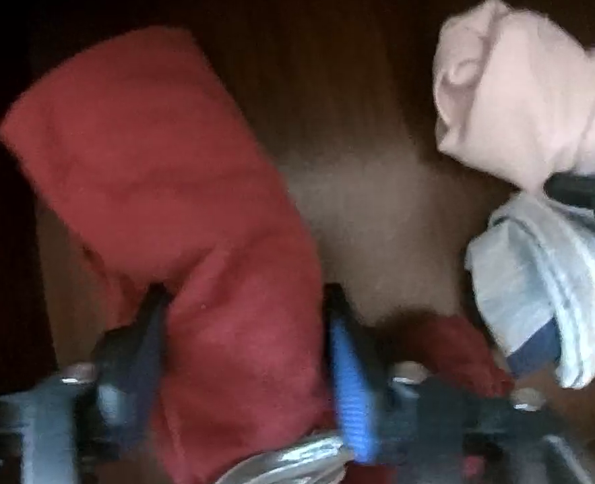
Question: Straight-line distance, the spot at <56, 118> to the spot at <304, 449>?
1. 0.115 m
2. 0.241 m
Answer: 1.

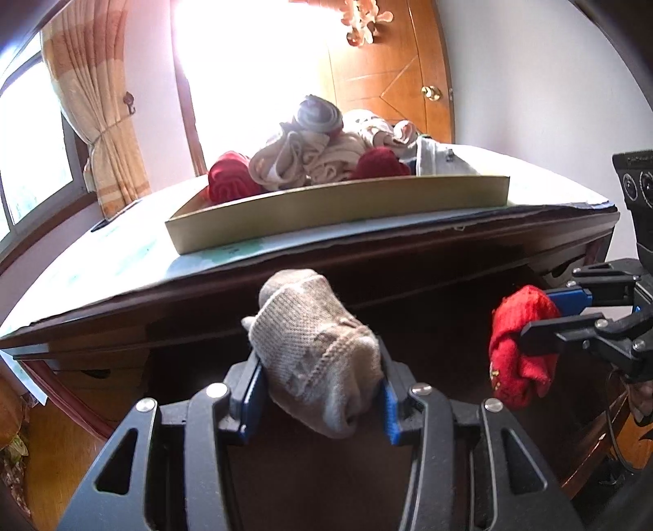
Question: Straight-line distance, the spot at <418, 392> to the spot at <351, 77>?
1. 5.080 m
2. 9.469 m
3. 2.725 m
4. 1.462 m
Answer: 4.

